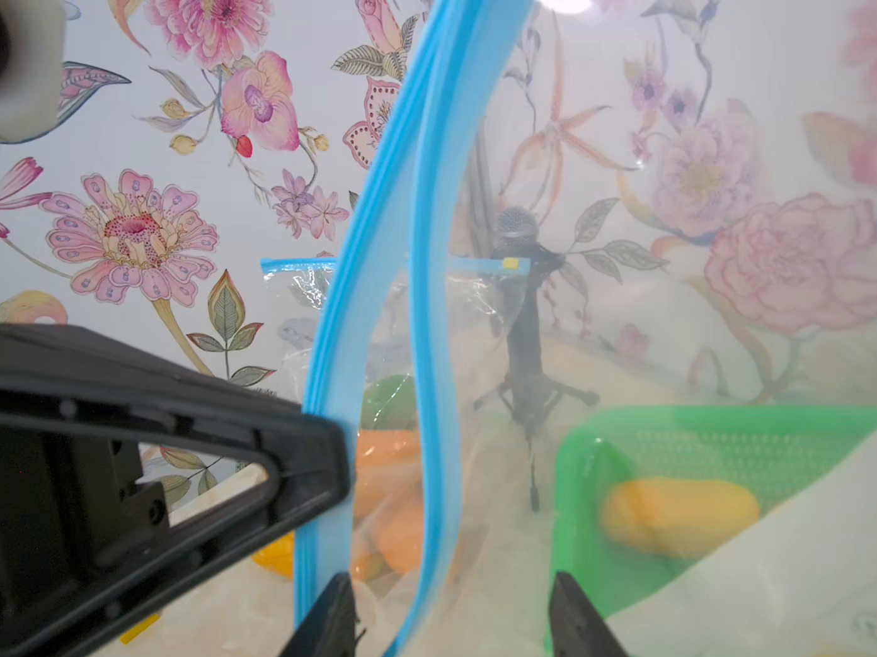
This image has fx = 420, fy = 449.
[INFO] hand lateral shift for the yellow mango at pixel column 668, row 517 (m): right: 0.165
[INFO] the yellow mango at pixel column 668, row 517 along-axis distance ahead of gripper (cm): 18.8
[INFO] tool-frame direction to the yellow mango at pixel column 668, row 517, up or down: down
